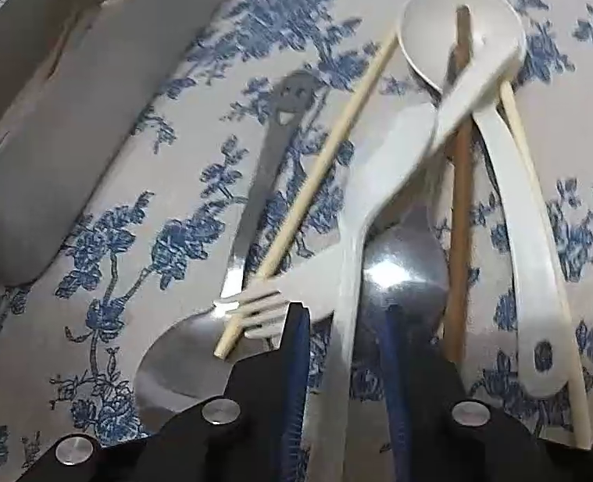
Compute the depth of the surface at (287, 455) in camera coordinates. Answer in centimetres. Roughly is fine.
8 cm
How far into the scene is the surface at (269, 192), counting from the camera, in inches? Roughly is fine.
7 in
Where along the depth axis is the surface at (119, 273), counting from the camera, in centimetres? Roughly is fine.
18 cm
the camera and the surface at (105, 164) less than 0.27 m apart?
yes
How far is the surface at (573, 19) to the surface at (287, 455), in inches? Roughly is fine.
9 in
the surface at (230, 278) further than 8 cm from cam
yes
